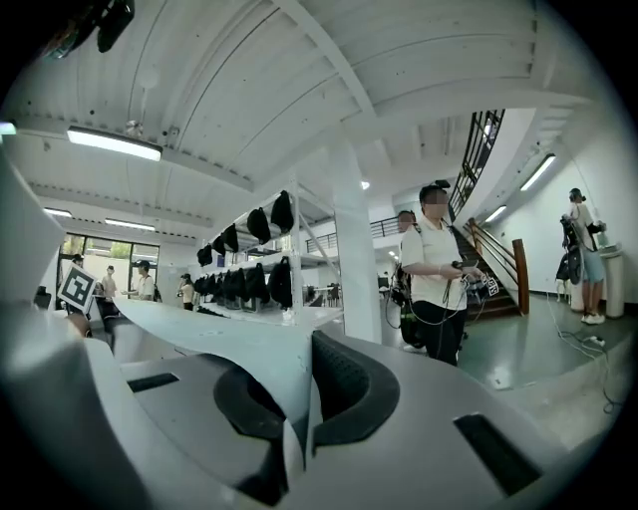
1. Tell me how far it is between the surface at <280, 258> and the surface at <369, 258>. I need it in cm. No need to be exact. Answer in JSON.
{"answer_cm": 64}
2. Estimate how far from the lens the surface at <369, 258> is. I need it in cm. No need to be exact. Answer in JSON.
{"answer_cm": 109}
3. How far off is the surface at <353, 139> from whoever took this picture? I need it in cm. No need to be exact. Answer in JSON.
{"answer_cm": 127}
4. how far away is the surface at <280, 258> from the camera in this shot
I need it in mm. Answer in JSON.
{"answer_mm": 846}
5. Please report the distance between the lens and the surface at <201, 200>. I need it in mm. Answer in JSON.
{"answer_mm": 2323}
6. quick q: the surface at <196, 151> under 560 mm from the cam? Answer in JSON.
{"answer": false}
